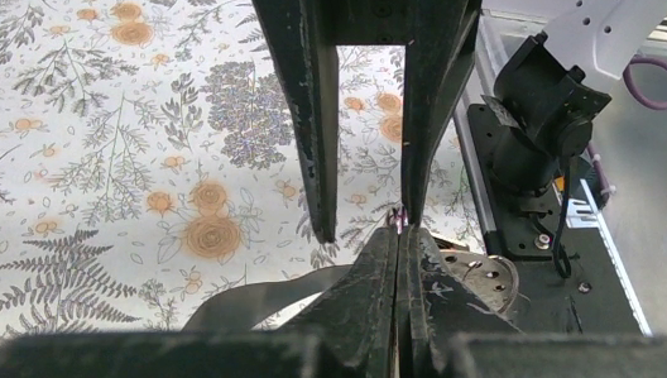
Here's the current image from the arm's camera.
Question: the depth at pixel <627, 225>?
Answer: 0.511 meters

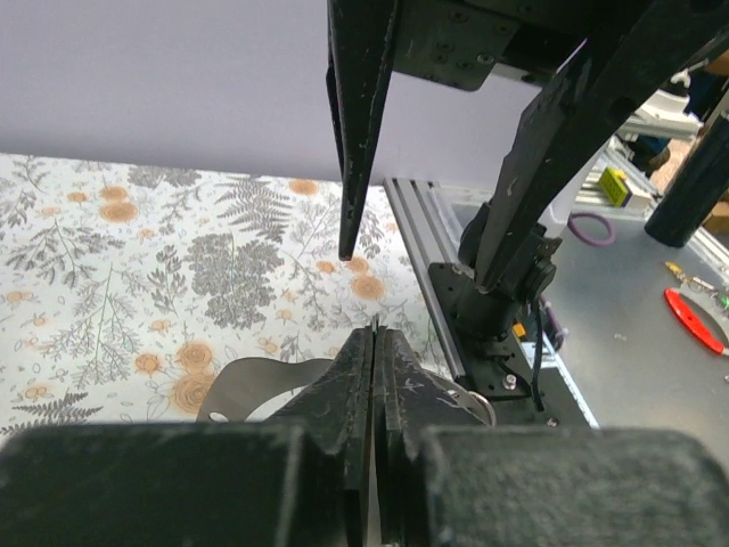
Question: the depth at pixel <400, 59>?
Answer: 0.184 meters

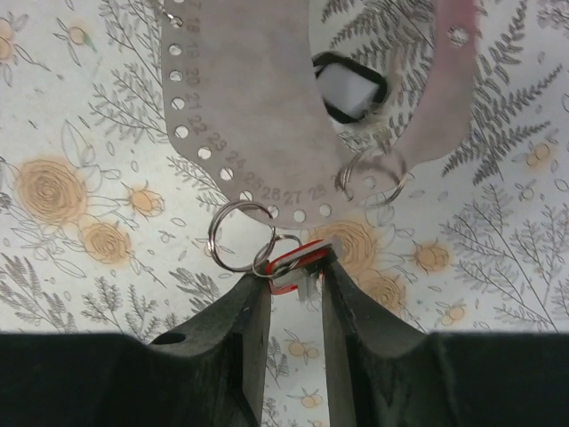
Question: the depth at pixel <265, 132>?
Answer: 0.131 meters

